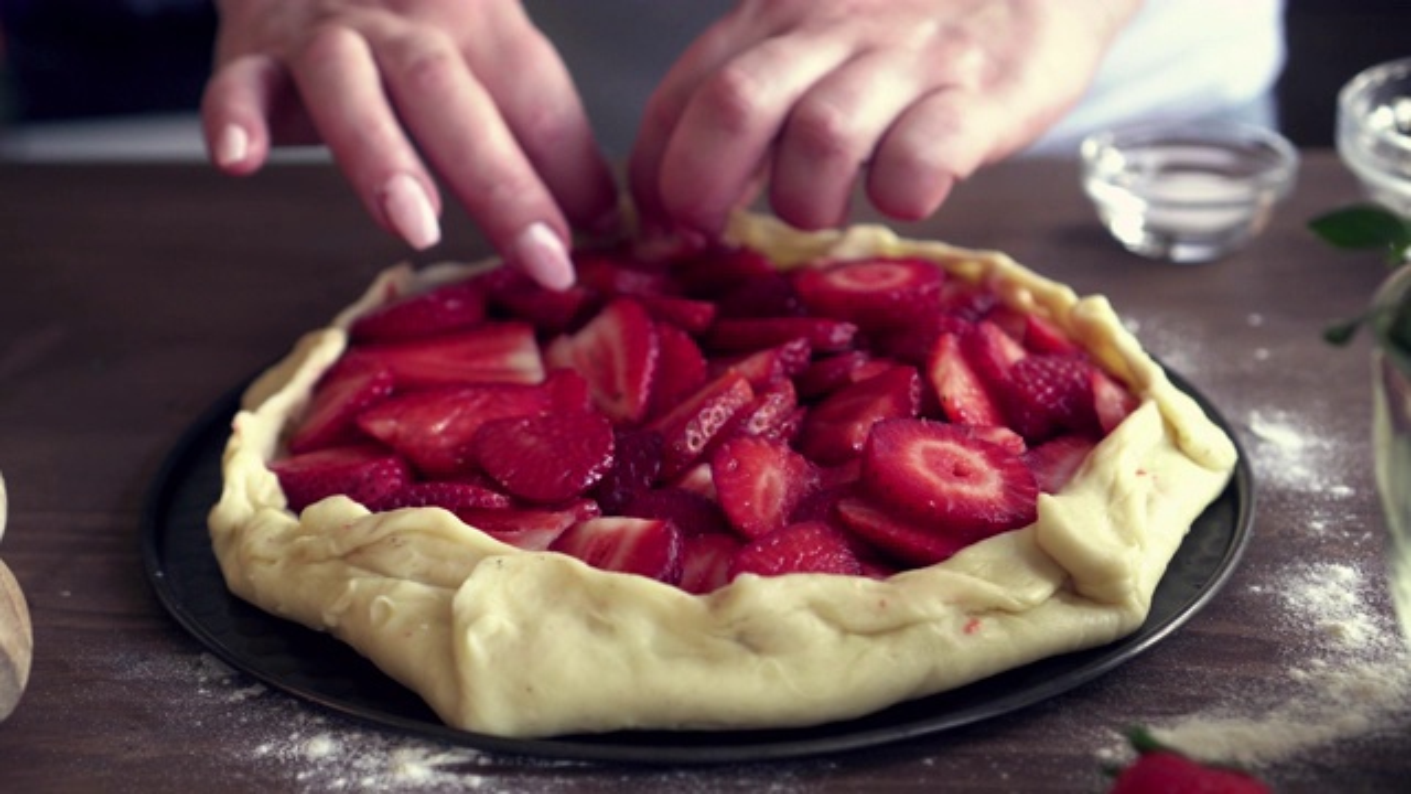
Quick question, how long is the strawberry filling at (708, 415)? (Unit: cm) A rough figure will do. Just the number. 20
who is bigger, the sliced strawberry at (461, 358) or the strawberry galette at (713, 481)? strawberry galette
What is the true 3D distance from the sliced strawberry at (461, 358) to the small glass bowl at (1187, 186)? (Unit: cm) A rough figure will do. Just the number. 27
